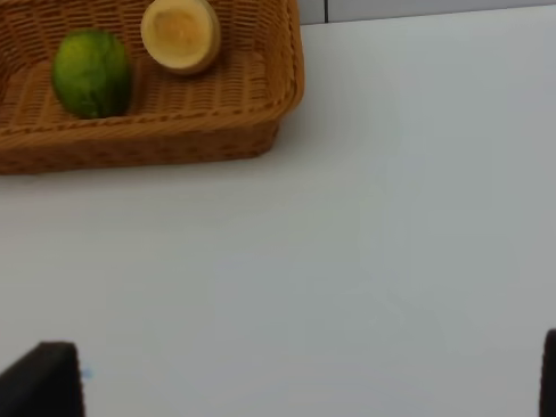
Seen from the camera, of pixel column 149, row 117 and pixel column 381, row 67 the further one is pixel column 381, row 67.
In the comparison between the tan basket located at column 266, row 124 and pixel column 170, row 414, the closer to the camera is pixel column 170, row 414.
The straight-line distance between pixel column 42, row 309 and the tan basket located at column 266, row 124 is 19.8 cm.
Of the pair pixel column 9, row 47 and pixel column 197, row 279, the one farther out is pixel column 9, row 47.
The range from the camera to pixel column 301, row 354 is 42.5 cm.
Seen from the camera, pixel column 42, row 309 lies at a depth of 46.5 cm.
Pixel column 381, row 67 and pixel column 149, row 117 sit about 23.4 cm from each other.
